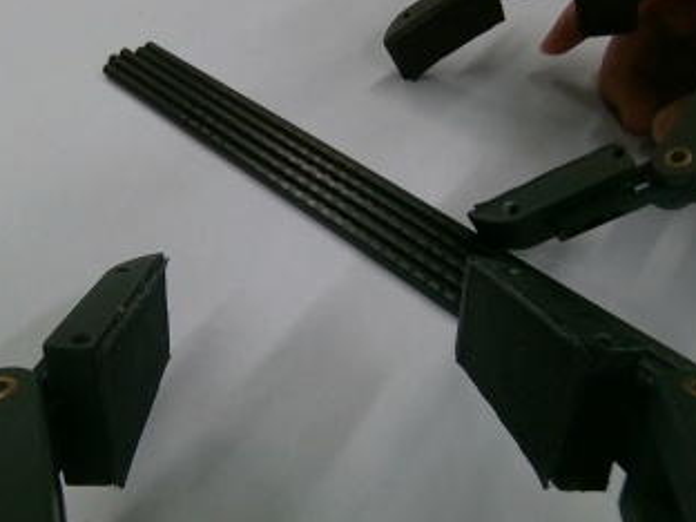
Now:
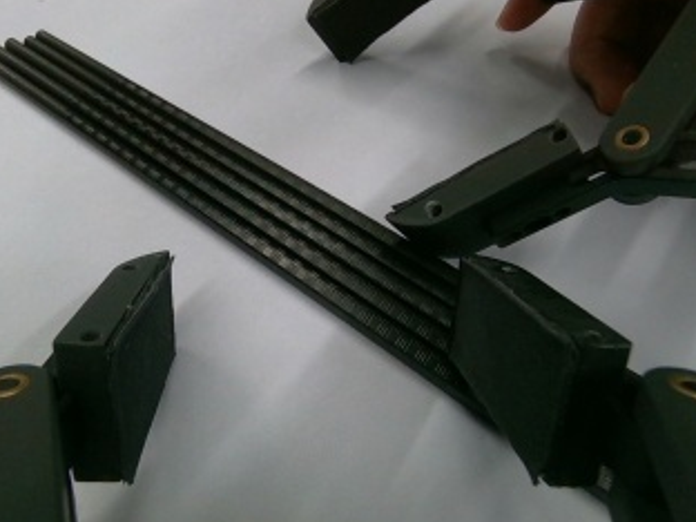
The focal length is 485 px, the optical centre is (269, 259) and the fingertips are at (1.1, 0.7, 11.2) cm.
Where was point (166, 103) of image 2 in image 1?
[266, 111]
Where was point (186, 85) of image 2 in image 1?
[276, 95]
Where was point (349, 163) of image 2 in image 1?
[420, 169]
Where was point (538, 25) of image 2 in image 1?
[573, 52]
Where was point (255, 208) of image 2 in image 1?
[350, 202]
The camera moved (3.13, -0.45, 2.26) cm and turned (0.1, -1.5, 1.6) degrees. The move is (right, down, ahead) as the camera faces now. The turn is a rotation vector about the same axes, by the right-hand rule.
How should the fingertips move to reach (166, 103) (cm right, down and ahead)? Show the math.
In image 1: (266, 111)
Lens distortion: small
Corrected for the turn = (266, 111) rotated by (-0.1, 1.5, -1.6) degrees = (275, 112)
Shift in x = 275 − 166 = 109 px
Pixels from centre = 275 − 269 = 6 px
Depth = (focal length × move right − pixels from centre × move ahead) ÷ shift = (485 × 3.13 − 6 × 2.26) ÷ 109 = (1518.05 − 13.56) ÷ 109 = 1504.49 ÷ 109 = 13.8 cm
Right of the camera = (x − centre x) × depth ÷ focal length = (166 − 269) × 13.8 ÷ 485 = -2.9 cm
Down from the camera = (y − centre y) × depth ÷ focal length = (103 − 259) × 13.8 ÷ 485 = -4.4 cm
Offset = (right, down, depth) − fingertips = (-2.9, -4.4, 13.8) − (1.1, 0.7, 11.2) = (-4.0, -5.1, 2.6) cm
Between the fingers? no
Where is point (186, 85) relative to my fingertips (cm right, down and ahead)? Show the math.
In image 1: (276, 95)
Lens distortion: small
Corrected for the turn = (276, 95) rotated by (-0.1, 1.5, -1.6) degrees = (284, 96)
Shift in x = 284 − 186 = 98 px
Pixels from centre = 284 − 269 = 15 px
Depth = (focal length × move right − pixels from centre × move ahead) ÷ shift = (485 × 3.13 − 15 × 2.26) ÷ 98 = (1518.05 − 33.9) ÷ 98 = 1484.15 ÷ 98 = 15.1 cm
Right of the camera = (x − centre x) × depth ÷ focal length = (186 − 269) × 15.1 ÷ 485 = -2.6 cm
Down from the camera = (y − centre y) × depth ÷ focal length = (85 − 259) × 15.1 ÷ 485 = -5.4 cm
Offset = (right, down, depth) − fingertips = (-2.6, -5.4, 15.1) − (1.1, 0.7, 11.2) = (-3.7, -6.1, 3.9) cm
Between the fingers? no
